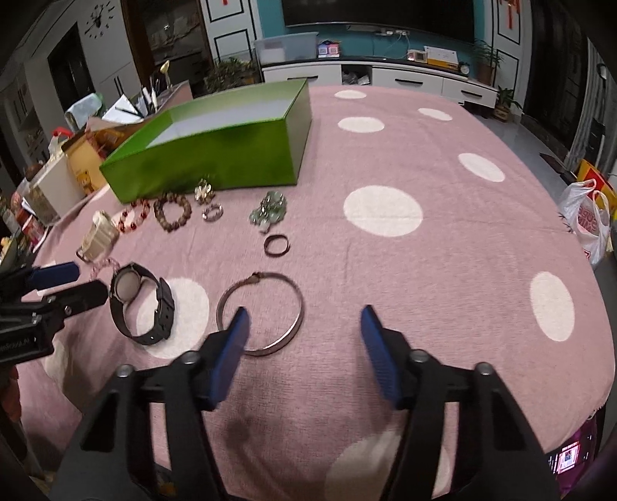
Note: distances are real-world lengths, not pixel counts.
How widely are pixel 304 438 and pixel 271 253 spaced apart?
13.4 cm

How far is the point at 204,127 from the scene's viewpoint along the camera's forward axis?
382 millimetres

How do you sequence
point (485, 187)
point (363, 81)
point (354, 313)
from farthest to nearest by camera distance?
1. point (363, 81)
2. point (485, 187)
3. point (354, 313)

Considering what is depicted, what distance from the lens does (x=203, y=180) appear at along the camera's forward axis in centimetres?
23.8

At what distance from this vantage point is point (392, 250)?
0.579 ft

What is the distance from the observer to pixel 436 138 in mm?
295

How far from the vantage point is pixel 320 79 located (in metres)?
1.485

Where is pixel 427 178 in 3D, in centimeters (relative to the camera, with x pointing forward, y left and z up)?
(23.1, -13.5, 8.0)

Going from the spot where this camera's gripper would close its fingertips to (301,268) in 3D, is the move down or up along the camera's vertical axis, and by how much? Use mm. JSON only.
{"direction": "up", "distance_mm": 23}

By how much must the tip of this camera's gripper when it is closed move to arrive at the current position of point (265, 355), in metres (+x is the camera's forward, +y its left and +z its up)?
(0.008, 0.026, -0.029)

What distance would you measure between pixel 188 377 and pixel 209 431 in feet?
0.268

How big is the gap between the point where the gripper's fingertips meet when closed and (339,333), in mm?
28

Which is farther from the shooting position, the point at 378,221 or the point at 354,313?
the point at 378,221

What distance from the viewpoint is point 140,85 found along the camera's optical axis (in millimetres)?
1641

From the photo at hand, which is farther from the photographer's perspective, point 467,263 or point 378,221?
point 378,221

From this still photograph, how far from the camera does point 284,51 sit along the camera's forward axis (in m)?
1.334

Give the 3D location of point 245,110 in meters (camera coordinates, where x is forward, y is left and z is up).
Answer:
(0.355, 0.105, 0.246)

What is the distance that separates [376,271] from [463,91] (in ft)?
7.234

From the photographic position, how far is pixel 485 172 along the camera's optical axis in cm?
23.4

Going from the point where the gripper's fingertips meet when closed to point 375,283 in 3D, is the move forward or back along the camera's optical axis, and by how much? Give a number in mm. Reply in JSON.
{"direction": "forward", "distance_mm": 31}

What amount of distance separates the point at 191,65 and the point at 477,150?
4052mm

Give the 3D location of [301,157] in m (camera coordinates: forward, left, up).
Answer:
(0.264, 0.004, 0.109)

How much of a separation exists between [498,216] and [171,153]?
0.355 metres

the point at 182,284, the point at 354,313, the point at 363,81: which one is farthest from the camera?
the point at 363,81

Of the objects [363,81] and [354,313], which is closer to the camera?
[354,313]

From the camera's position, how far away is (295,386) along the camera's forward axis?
123 mm
